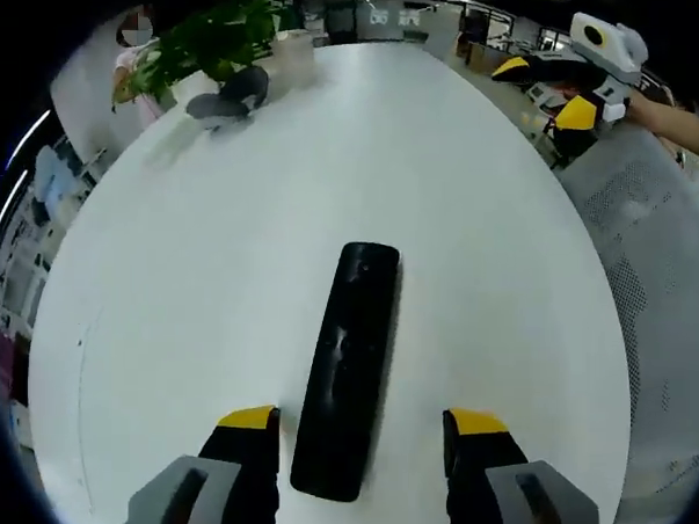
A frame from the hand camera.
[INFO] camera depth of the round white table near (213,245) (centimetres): 19.6
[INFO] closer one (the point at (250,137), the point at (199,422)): point at (199,422)
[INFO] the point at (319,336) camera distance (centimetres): 13.5
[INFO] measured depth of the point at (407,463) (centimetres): 9.9
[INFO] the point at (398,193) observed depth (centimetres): 20.3
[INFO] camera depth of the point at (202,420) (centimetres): 11.9
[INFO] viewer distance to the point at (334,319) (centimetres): 13.5
